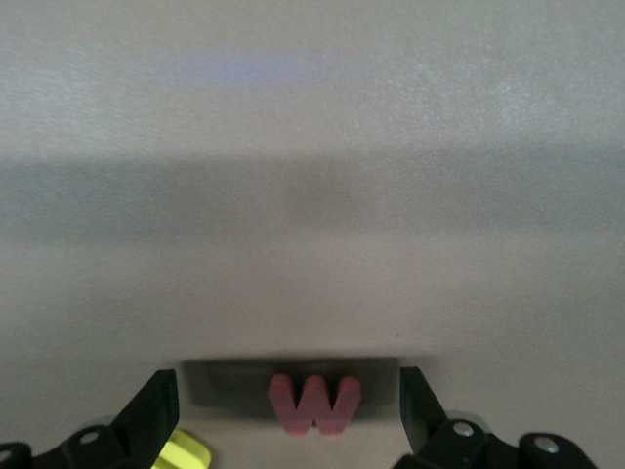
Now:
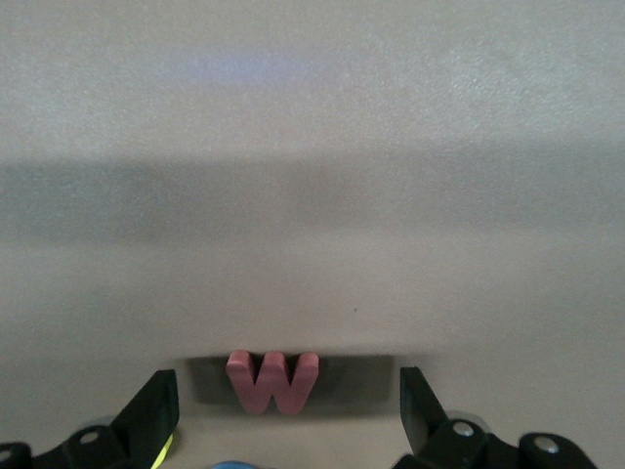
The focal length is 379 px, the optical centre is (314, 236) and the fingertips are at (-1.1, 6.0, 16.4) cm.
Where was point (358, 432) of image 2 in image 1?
[363, 436]
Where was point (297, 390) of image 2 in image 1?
[307, 397]
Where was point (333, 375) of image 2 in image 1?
[337, 378]
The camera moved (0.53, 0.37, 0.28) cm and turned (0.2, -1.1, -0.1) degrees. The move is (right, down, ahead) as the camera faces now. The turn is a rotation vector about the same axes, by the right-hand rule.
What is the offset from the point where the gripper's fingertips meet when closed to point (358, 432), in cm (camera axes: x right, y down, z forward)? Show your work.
Match in image 1: (363, 436)
Lens distortion: small
Corrected for the turn = (363, 436) rotated by (-0.2, 1.1, 0.1) degrees = (370, 438)
Parallax in x = 370 - 358 = 12 px
Pixels from centre = 370 - 314 = 56 px
Depth = (focal length * move right - pixels from centre * move ahead) / parallax = (379 * 0.53 - 56 * 0.28) / 12 = (200.87 - 15.68) / 12 = 185.19 / 12 = 15.4 cm
Right of the camera = (x - centre x) * depth / focal length = (358 - 314) * 15.4 / 379 = 1.8 cm
Down from the camera = (y - centre y) * depth / focal length = (432 - 236) * 15.4 / 379 = 8.0 cm
From the fingertips = (right, down, depth) - fingertips = (1.8, 8.0, 15.4) - (-1.1, 6.0, 16.4) = (2.9, 2.0, -1.0) cm
Between the fingers? no
